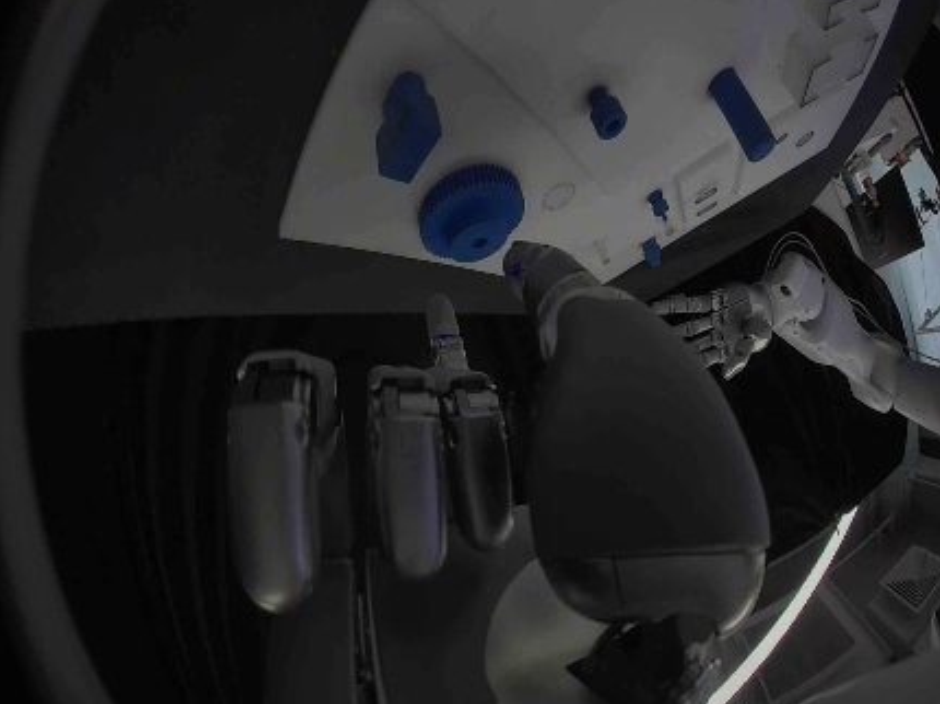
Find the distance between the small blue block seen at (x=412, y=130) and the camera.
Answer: 7.7 cm
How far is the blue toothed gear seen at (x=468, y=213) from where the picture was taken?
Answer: 14.4 cm
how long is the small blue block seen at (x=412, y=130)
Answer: 3.1 cm
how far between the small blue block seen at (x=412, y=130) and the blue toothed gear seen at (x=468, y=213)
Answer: 6.7 cm
